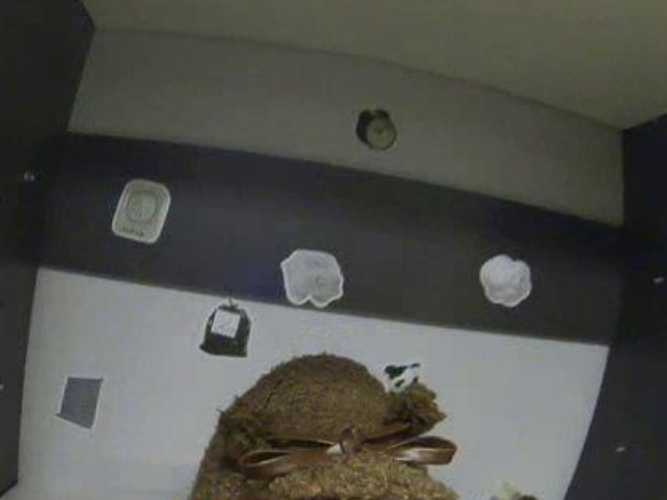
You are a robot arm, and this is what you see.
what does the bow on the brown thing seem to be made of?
shiny brown ribbon or leather
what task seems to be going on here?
it looks like a fuzzy brown item is being held or moved near a surface with small objects spread out on it.
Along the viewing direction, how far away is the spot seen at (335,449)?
0.148 metres.
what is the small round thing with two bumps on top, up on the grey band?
it looks like a small twin-bell alarm clock.
